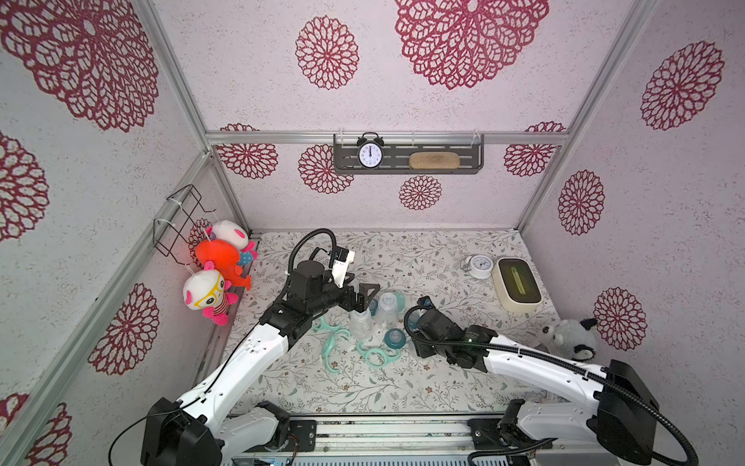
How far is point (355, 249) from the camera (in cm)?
117.9
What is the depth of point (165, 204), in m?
0.788
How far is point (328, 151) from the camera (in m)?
1.003
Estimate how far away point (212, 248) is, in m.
0.905
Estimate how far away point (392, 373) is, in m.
0.865
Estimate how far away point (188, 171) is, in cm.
88.8
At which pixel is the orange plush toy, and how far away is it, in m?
(220, 252), 0.891 m
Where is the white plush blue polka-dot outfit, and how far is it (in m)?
(232, 232), 0.952 m
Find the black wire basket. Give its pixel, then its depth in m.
(182, 210), 0.806 m
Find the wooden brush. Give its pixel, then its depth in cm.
(417, 160), 92.6 cm
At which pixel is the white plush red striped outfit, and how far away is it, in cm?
(205, 289), 81.9 cm
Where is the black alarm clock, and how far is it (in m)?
(370, 151), 0.912 m
